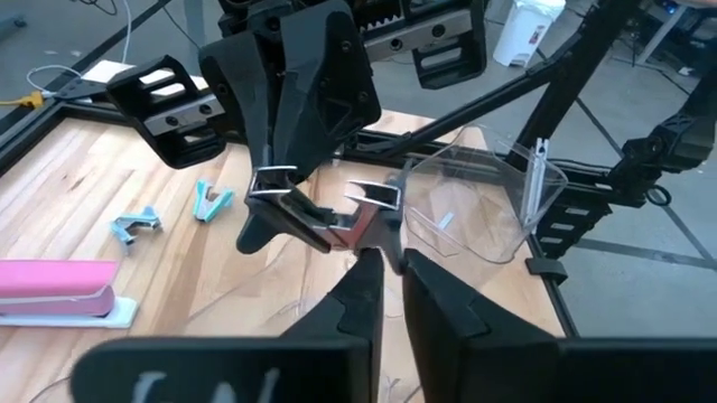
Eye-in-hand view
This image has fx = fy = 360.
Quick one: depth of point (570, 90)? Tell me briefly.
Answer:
Around 20.4 inches.
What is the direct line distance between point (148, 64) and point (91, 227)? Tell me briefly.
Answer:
Roughly 13.1 inches in a straight line.
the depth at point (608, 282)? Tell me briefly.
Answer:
About 67.0 inches.
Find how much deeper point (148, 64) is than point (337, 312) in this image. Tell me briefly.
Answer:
Depth difference is 4.7 inches.
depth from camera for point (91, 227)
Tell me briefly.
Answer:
Estimated at 16.7 inches.
